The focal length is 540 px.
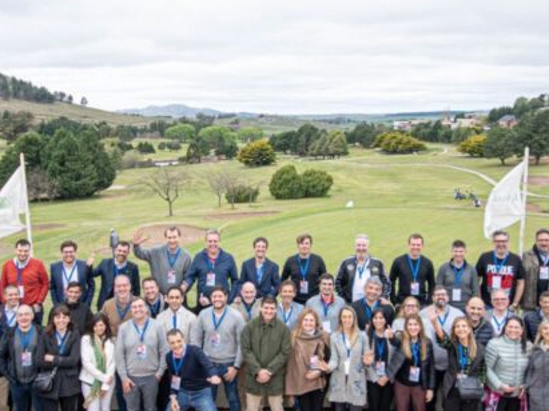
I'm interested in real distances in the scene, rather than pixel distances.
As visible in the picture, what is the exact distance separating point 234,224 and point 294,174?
1947 centimetres

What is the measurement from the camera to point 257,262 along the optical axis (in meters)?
7.79

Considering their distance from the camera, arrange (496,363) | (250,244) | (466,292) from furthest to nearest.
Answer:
(250,244), (466,292), (496,363)

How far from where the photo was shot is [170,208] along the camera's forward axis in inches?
1543

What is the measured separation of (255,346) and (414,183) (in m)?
46.1

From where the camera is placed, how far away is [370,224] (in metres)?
21.6

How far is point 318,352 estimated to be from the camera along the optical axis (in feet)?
20.9

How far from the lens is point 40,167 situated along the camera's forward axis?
49.9 metres

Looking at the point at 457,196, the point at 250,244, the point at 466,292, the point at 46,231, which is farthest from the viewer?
the point at 457,196

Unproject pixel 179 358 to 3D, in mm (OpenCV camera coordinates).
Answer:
(-1142, 1826, 6492)

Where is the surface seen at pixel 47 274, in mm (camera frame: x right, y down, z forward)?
(-3478, 1053, 8241)

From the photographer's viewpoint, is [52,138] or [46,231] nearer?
[46,231]

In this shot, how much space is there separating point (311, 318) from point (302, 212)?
76.9 feet

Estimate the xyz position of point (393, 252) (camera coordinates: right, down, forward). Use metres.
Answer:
(3.60, 1.45, 16.75)

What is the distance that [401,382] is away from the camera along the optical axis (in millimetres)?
6289

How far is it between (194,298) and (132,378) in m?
7.43

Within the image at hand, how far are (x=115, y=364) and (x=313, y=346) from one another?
2373 millimetres

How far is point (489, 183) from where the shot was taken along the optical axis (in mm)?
48279

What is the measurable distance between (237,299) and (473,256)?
9.50 metres

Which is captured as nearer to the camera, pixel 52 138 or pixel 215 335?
pixel 215 335

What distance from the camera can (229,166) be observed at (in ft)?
248

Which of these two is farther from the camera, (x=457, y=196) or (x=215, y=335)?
(x=457, y=196)

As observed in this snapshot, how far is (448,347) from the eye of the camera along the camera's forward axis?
6175mm
